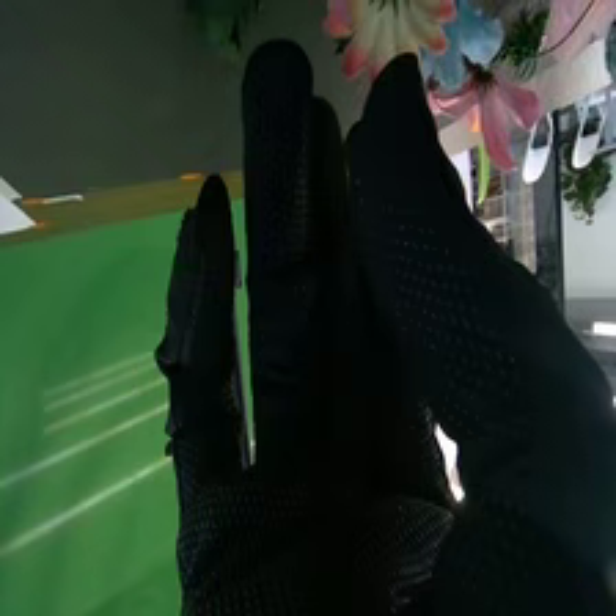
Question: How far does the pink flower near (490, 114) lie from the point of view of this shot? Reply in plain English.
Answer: Roughly 19.9 centimetres.

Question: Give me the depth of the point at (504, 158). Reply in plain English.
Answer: 20.1 centimetres from the camera.

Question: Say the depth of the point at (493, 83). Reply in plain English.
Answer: 19.7 centimetres from the camera.

